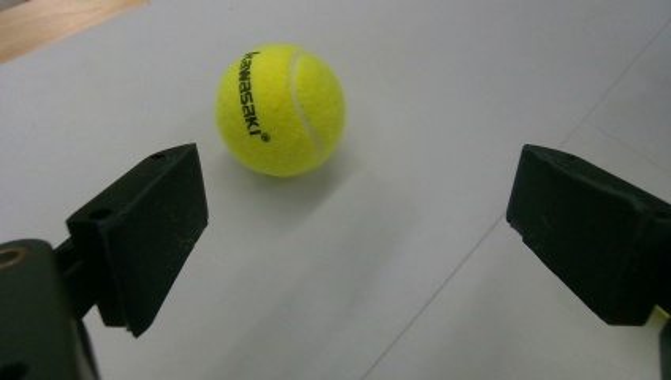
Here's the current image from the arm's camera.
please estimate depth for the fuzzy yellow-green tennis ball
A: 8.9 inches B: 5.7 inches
B
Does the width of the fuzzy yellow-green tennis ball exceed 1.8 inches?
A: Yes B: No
A
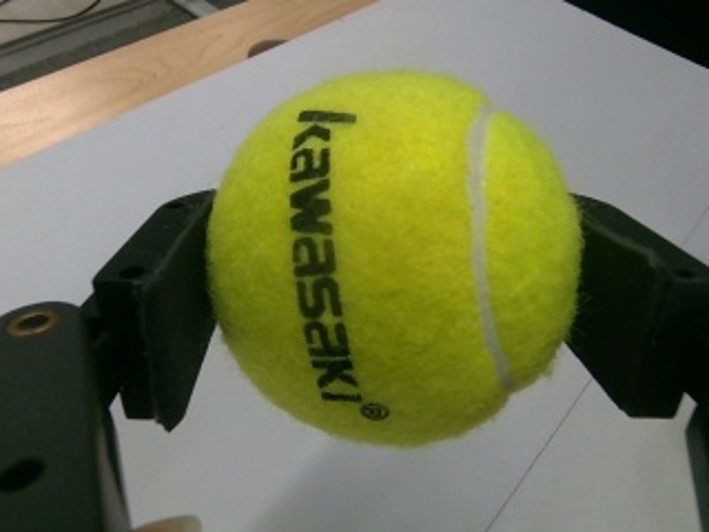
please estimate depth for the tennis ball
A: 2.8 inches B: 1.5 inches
A
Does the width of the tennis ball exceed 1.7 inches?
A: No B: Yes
B
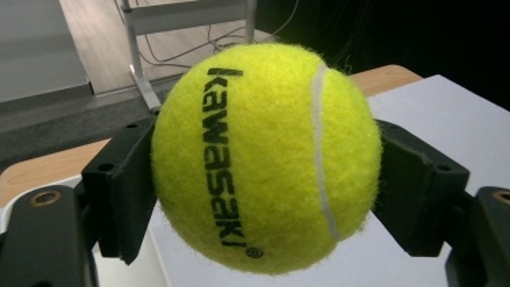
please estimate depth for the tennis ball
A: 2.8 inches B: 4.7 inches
A
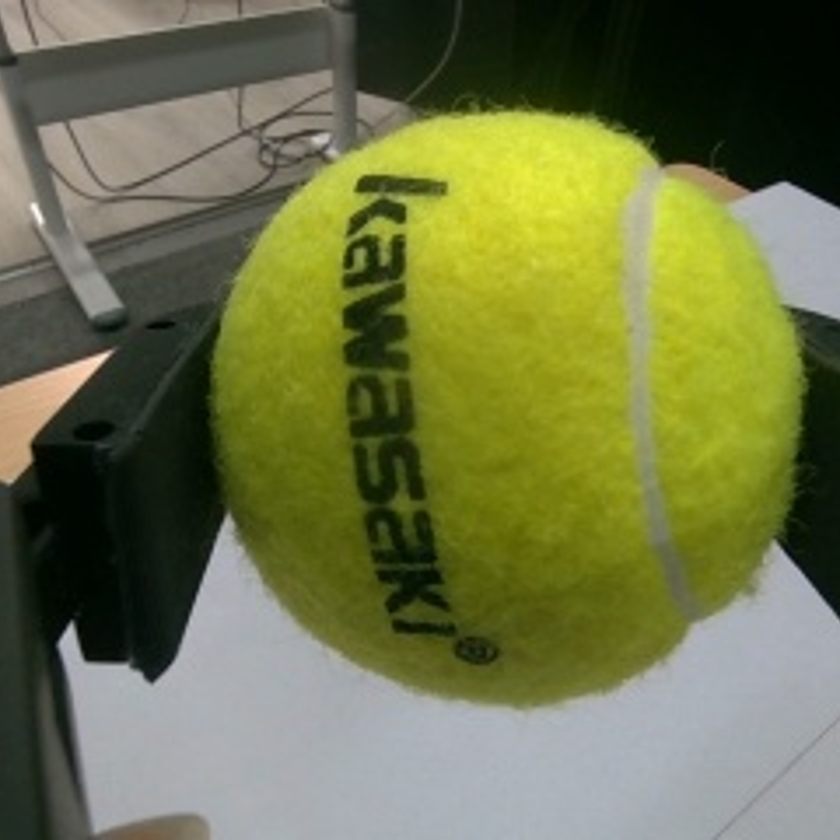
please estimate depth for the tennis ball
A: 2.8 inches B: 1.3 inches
A
